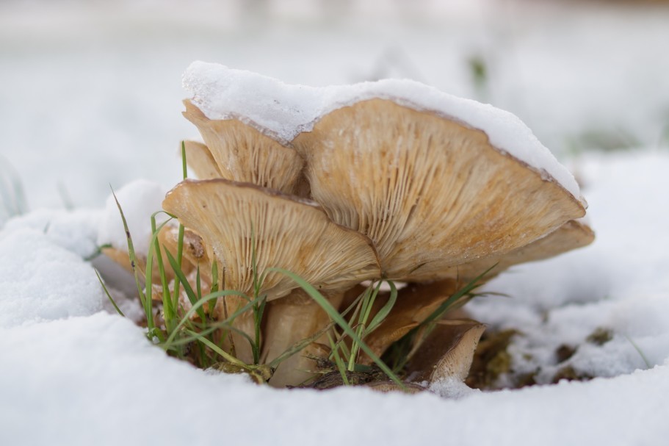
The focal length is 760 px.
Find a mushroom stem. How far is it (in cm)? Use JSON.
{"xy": [293, 331], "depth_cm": 24.7}
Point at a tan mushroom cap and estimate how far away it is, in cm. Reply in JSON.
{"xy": [427, 186], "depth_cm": 21.1}
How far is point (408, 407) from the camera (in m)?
0.19
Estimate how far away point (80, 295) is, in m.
0.24
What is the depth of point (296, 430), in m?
0.18
